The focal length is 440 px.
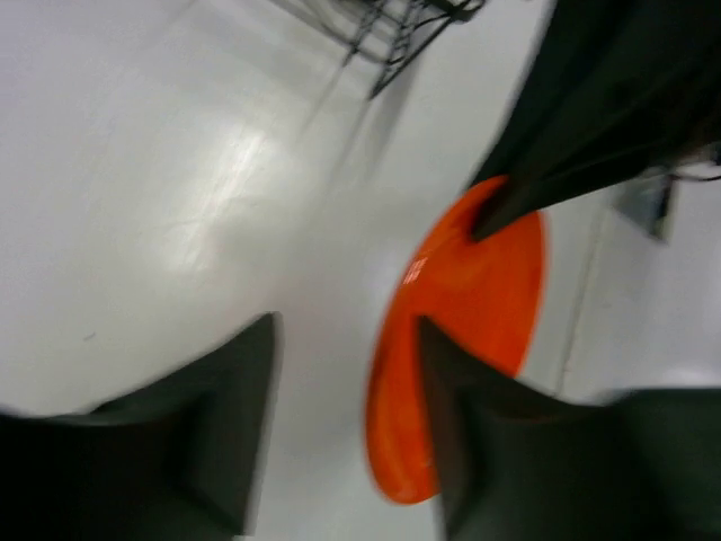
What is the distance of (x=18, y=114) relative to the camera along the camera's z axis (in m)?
0.309

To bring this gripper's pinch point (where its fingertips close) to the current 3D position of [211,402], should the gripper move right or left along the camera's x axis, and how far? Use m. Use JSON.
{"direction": "left", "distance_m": 0.024}

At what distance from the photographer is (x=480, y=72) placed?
1.607 ft

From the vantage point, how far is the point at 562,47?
0.146 m

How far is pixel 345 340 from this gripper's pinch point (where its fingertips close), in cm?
25.2

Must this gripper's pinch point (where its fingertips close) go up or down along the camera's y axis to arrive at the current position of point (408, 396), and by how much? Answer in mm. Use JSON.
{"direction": "down", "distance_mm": 32}

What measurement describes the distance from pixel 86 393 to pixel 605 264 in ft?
1.834

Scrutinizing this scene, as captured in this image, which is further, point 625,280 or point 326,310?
point 625,280

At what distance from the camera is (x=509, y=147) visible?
0.558 ft

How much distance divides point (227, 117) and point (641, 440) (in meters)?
0.390

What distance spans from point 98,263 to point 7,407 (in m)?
0.111

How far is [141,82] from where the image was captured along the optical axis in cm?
34.4

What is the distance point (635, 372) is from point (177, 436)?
0.616 meters

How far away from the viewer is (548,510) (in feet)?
0.169

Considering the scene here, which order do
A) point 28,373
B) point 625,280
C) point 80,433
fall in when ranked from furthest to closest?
1. point 625,280
2. point 28,373
3. point 80,433

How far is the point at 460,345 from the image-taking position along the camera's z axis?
0.373 ft

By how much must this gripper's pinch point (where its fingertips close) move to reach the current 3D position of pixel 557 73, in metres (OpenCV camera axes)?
(0.073, -0.086, 0.001)

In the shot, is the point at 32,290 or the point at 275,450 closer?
the point at 32,290

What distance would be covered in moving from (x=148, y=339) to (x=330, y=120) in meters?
0.245

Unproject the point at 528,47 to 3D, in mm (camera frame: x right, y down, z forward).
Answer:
(197, -267, 524)

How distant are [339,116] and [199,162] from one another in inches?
5.35

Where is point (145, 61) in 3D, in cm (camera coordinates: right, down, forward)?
(-17.4, -16.6, 34.7)

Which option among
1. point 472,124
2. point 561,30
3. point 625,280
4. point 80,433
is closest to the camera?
point 80,433

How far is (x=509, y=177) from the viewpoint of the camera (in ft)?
0.570

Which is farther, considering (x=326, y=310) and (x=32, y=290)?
(x=326, y=310)

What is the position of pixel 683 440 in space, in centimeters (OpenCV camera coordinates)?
(2.4, 1.3, 3.2)

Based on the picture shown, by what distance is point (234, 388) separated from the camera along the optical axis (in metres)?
0.102
